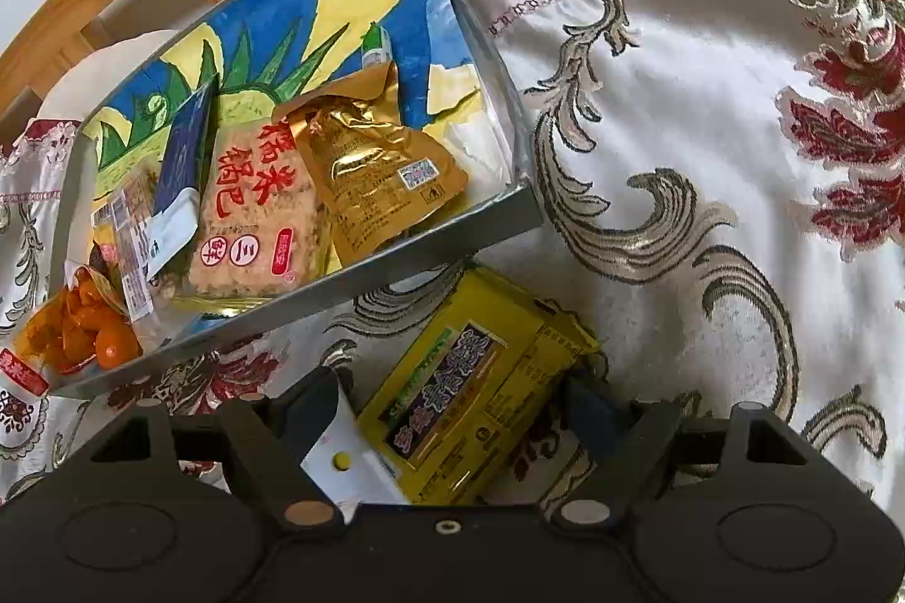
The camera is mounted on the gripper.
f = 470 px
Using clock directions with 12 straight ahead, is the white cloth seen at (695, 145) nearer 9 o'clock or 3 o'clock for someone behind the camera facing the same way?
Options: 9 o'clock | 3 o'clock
3 o'clock
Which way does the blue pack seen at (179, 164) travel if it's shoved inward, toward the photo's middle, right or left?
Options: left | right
right
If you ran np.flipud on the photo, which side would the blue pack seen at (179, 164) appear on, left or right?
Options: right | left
left
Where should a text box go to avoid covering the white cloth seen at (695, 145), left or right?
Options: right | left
left
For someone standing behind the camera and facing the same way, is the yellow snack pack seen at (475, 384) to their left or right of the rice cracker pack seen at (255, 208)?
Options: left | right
right
